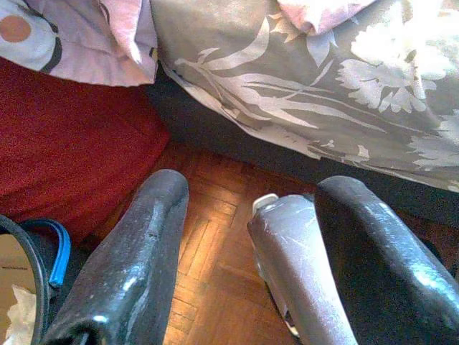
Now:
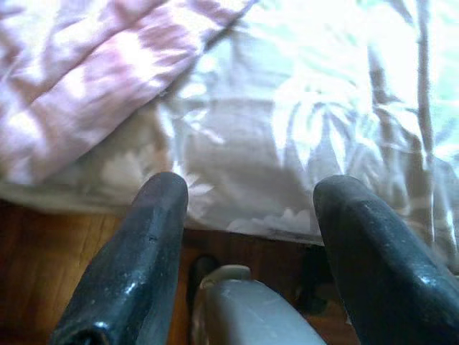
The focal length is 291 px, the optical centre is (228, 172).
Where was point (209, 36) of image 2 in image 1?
out of view
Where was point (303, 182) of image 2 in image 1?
out of view
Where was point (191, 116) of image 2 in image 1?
out of view
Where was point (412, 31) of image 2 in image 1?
out of view
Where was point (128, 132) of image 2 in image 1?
[377, 12]
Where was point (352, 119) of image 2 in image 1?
out of view
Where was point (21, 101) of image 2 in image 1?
out of view
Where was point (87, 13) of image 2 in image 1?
out of view
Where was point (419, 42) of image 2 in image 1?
out of view
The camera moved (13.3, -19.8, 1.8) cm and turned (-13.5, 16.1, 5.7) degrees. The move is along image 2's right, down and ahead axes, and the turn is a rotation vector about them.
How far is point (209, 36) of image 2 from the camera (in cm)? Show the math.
Match in image 1: out of view, so can't triangulate
Estimated depth ≈ 23.6 cm
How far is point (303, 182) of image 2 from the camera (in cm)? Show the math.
Match in image 1: out of view, so can't triangulate
Estimated depth ≈ 26.8 cm
